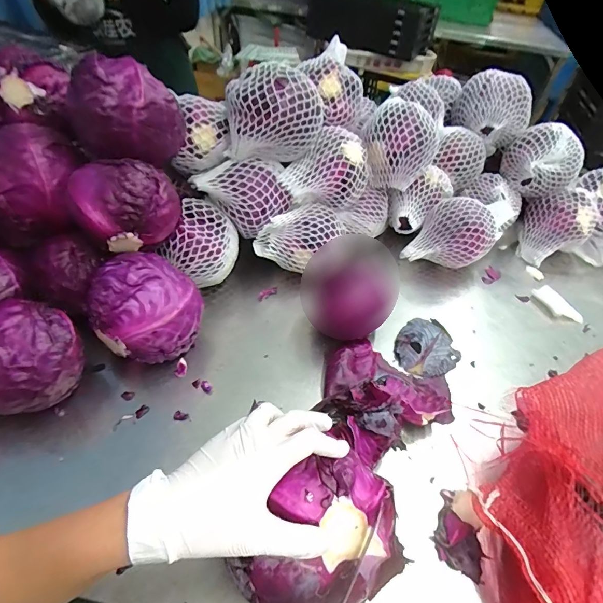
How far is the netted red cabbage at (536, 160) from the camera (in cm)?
74.2
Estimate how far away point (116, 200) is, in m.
0.435
